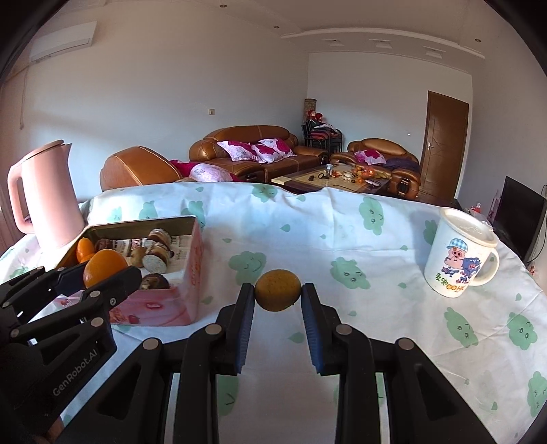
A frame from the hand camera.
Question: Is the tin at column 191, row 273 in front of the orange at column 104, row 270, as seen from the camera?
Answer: no

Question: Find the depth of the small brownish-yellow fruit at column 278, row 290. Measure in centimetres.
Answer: 11.4 centimetres

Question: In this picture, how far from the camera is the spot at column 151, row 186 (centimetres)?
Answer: 35.2 centimetres

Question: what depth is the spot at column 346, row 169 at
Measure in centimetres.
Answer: 216.7 centimetres

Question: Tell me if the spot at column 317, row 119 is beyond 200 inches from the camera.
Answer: no

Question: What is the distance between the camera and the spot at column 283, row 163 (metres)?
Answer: 2.625 metres

